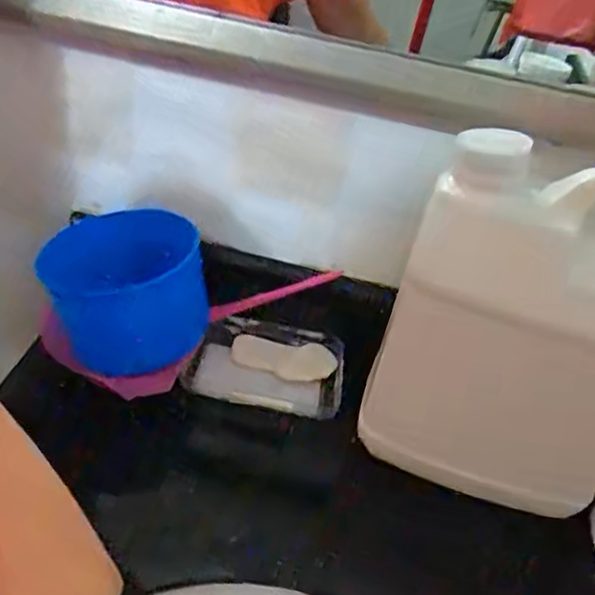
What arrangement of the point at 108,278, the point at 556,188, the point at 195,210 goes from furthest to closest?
the point at 195,210, the point at 108,278, the point at 556,188

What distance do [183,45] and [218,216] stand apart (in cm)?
13.1

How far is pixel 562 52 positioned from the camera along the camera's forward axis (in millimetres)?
647

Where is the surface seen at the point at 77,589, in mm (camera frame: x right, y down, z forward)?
(-95, 126, 274)

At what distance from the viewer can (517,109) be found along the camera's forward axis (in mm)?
357

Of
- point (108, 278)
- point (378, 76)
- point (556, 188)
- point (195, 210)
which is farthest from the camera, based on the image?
point (195, 210)

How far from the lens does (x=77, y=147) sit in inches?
18.49

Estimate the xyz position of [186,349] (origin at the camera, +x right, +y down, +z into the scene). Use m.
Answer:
(-0.072, 0.034, 0.413)

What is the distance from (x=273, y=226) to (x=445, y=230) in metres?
0.162

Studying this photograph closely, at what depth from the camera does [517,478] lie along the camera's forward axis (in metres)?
0.395

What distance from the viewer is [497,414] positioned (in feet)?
1.250

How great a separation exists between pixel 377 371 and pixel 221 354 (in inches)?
5.98

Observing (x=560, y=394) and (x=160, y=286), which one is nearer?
(x=560, y=394)

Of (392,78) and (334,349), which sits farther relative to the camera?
(334,349)

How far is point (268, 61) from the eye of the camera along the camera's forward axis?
0.383 metres

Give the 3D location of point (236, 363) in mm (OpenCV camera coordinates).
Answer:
(-47, 51, 493)

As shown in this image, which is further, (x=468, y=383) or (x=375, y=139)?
(x=375, y=139)

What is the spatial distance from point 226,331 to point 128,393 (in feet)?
0.353

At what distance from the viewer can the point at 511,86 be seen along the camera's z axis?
0.352m

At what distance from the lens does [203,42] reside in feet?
1.261

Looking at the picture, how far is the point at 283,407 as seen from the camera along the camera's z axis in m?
0.453

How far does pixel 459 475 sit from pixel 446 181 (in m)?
0.191

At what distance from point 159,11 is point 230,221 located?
0.151 m
